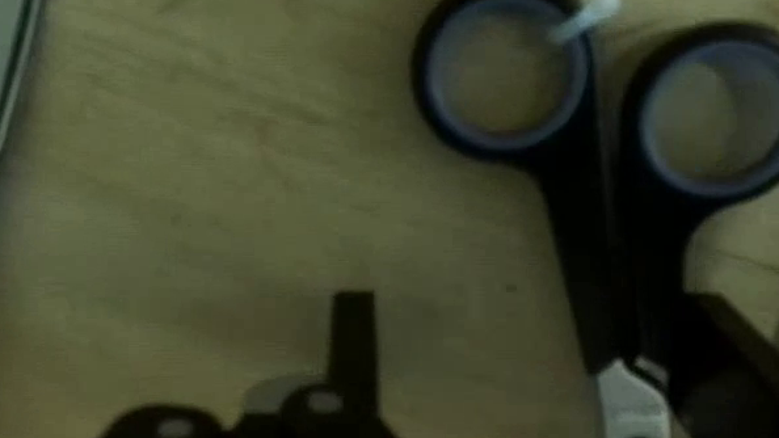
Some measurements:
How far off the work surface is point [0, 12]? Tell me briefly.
Relative to the work surface, the height of point [0, 12] is 0.0 cm.
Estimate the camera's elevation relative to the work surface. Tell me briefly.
The lens's height over the work surface is 15.5 cm.
